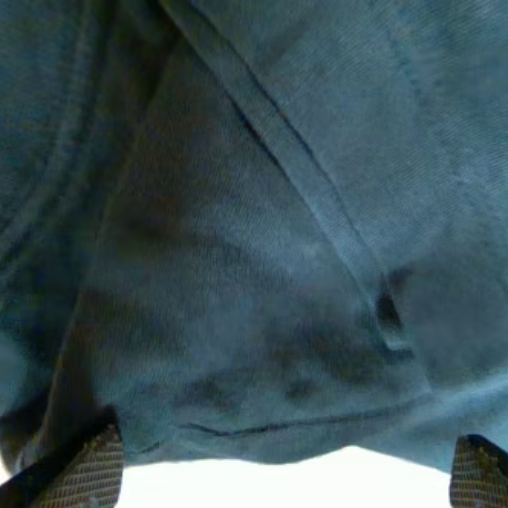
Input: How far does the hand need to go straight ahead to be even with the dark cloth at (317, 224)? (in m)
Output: ~0.028 m
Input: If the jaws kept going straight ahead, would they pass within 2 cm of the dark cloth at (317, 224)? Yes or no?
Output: no
